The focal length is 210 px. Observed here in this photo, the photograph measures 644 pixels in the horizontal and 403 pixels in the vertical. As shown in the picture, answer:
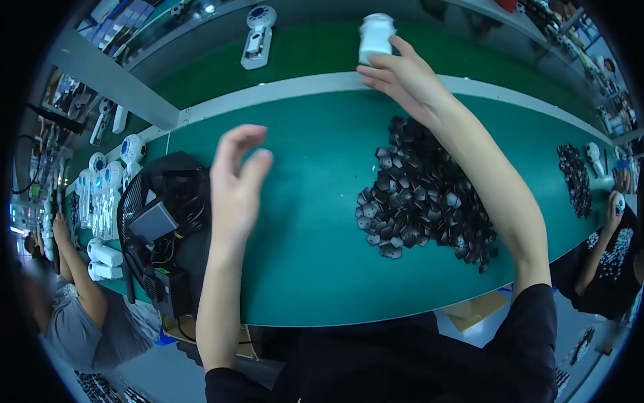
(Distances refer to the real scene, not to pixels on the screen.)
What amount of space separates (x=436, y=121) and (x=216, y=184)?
9.08 inches

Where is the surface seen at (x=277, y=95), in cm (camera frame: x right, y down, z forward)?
(-7.5, -17.2, 30.7)

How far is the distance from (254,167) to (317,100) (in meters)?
0.18

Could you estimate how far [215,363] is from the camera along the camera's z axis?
0.684ft

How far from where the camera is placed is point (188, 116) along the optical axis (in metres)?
0.32

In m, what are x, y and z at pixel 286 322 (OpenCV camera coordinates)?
(-0.054, 0.176, 0.270)

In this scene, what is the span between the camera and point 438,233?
0.26 m

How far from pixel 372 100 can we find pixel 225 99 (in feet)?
0.84

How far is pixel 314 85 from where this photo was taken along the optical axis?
0.993ft

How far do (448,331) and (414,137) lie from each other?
793 mm

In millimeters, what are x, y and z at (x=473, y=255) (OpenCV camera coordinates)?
(226, 82, 249)

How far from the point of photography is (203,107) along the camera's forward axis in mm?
320

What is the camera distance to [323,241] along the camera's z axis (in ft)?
0.91

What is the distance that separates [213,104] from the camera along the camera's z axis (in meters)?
0.32

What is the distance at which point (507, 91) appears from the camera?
276mm

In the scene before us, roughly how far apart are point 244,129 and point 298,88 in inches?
6.45

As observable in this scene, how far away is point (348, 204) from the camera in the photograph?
0.28m

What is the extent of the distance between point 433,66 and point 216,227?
0.43 m
